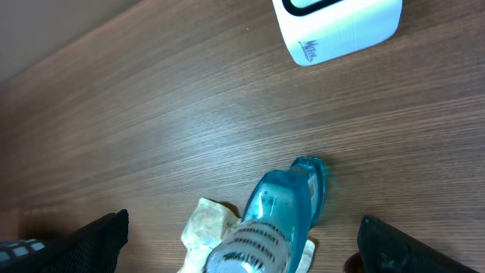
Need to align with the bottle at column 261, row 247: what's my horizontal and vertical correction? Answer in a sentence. You point straight at the bottle after moving 1.0cm right and 1.7cm down.
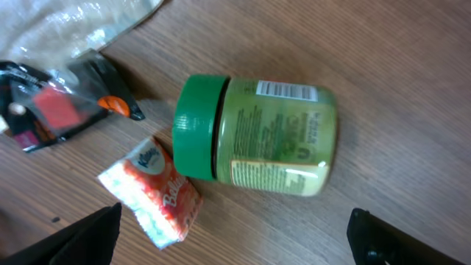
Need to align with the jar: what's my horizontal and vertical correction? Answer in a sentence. You point straight at the jar after moving 1.0cm right and 2.5cm up.
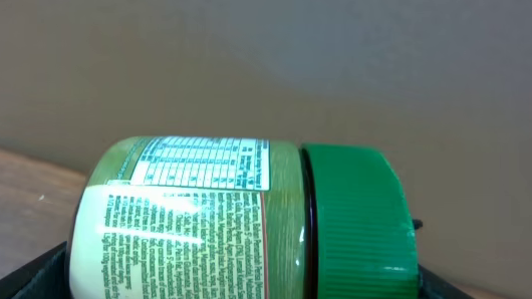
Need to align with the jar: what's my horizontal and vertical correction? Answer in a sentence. You point straight at the jar after moving 0.2cm right and 2.4cm up.
